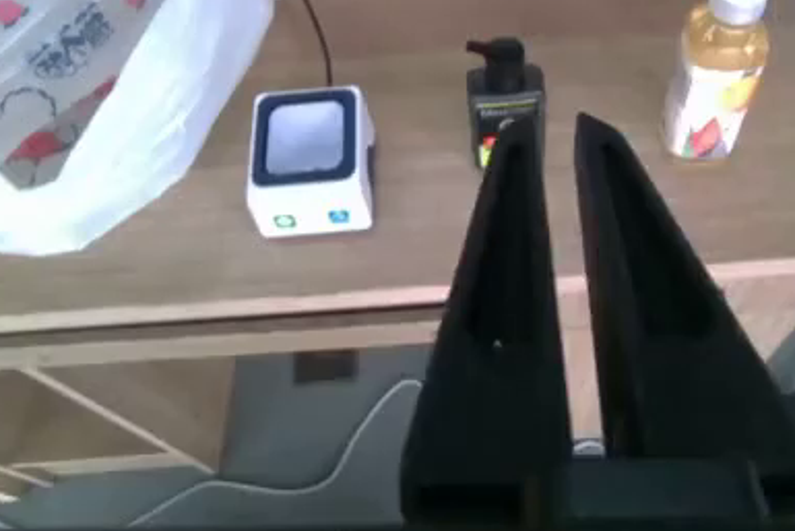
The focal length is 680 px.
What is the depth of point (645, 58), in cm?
69.6
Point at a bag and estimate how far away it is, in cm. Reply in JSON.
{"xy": [89, 27], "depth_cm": 64.9}
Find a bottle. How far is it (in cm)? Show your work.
Location: (727, 40)
Opposite edges: (681, 56), (759, 76)
Apparent span = √((759 − 681)² + (76 − 56)²) = 81 px
Real span ≈ 6.0 cm
Depth = focal length × real span ÷ apparent span = 680 × 6.0 ÷ 81 = 50.4 cm
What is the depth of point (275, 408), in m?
1.156
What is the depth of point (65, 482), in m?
1.108
